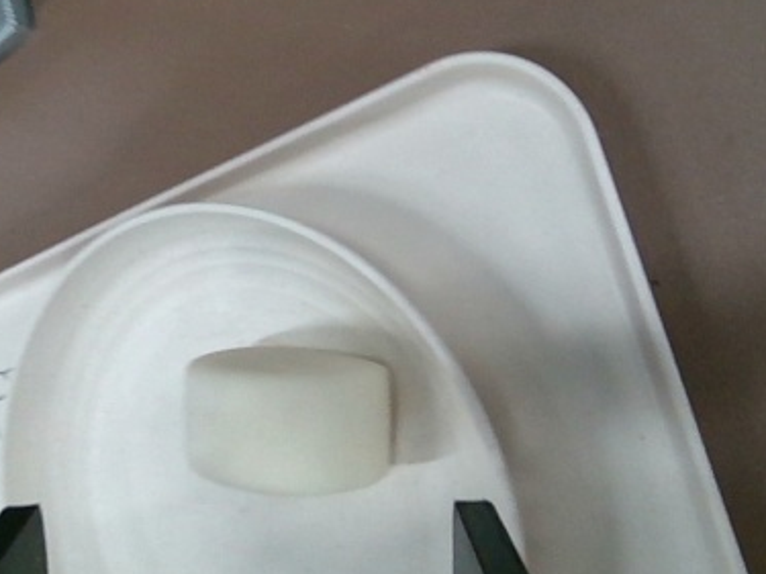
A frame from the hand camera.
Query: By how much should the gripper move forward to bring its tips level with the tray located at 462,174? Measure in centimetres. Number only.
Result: 7.0
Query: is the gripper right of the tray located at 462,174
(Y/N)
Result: N.
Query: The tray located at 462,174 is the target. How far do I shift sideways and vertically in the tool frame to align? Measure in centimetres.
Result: right by 5.8, up by 7.0
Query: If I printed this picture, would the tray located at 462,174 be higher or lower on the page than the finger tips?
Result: Higher.
